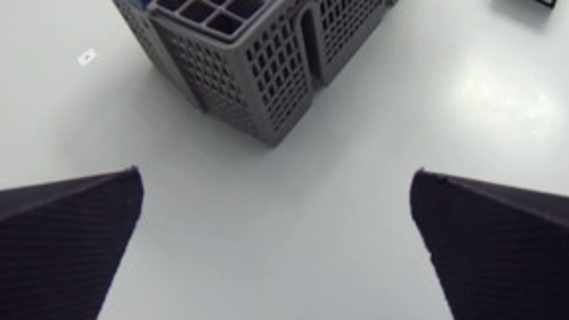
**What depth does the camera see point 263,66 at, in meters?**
Around 0.251 m.

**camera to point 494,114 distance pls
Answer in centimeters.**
Maybe 30.4 cm.

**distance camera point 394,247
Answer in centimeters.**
I'd estimate 27.9 cm.

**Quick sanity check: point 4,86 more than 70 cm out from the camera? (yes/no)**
no

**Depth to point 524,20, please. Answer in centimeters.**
About 33.2 cm.

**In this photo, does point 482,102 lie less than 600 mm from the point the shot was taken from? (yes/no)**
yes

